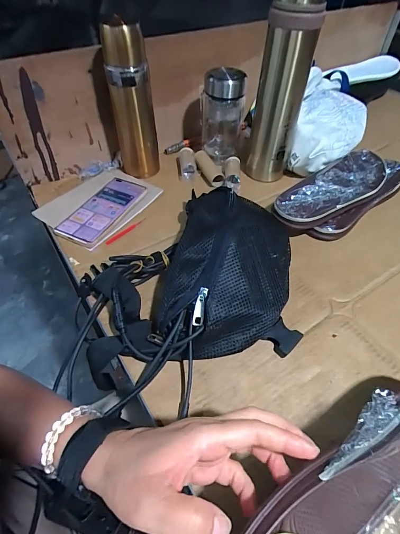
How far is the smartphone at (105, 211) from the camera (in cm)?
53.1
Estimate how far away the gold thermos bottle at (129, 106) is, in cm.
54.0
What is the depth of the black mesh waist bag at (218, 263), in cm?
41.9
